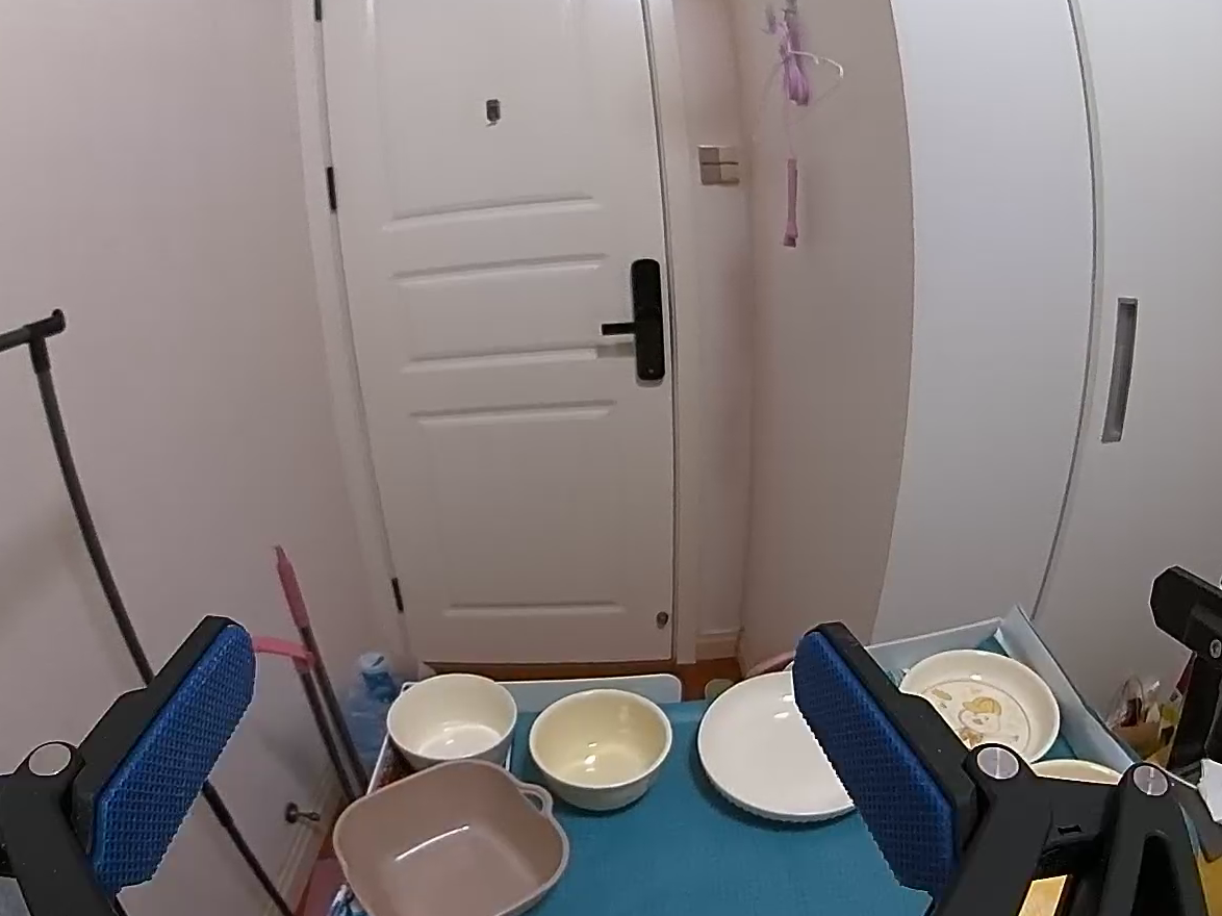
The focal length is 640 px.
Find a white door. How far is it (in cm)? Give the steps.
Location: (497, 273)
Edge pixels: (346, 289), (668, 261)
Apparent size = √((668 − 346)² + (289 − 261)²) = 323 px
Real size ≈ 69.2 cm
Distance from the camera = focal length × real size ÷ apparent size = 640 × 69.2 ÷ 323 = 137.1 cm
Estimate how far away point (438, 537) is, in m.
1.52
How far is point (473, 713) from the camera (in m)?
0.62
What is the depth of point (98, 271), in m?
0.68
